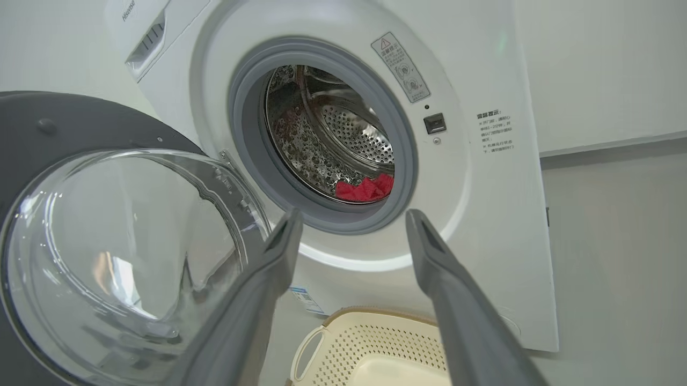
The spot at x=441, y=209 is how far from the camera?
13.9 in

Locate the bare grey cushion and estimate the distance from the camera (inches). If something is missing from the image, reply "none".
none

